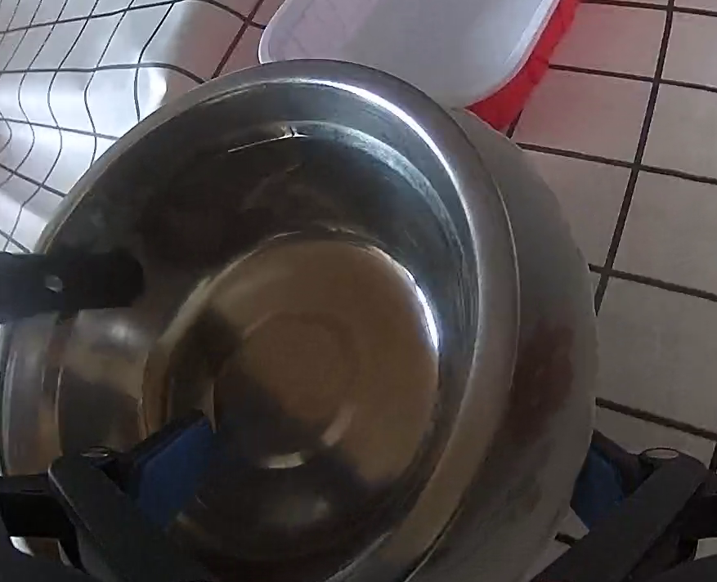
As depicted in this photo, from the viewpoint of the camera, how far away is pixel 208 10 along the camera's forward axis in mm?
264

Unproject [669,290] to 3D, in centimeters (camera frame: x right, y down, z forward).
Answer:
(9.3, 0.0, 16.6)

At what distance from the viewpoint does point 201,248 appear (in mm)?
160

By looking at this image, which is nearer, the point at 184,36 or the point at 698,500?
the point at 698,500

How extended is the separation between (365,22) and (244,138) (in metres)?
0.15

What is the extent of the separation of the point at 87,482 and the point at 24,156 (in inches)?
14.29

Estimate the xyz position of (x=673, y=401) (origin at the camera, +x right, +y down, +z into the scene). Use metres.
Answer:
(0.088, 0.032, 0.153)

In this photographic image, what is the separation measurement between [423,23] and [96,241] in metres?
0.17

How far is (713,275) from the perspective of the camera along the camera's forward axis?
0.16m

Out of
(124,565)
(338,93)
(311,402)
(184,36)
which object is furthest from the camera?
(184,36)

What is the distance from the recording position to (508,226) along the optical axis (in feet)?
0.34

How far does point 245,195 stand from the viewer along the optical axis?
153 mm

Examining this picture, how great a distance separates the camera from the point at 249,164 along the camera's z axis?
0.15m

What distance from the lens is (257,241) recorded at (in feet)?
0.52

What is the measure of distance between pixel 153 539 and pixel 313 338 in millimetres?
92

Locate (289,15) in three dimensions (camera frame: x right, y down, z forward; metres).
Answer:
(-0.030, -0.116, 0.239)

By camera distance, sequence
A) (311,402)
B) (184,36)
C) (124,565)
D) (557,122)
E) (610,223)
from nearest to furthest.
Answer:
(124,565) → (311,402) → (610,223) → (557,122) → (184,36)

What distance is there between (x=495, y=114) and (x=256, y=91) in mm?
86

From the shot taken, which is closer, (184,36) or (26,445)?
(26,445)

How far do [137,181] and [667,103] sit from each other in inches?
6.91

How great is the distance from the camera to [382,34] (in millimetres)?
259

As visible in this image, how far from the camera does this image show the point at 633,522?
6.9 centimetres

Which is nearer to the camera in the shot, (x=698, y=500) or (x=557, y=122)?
(x=698, y=500)
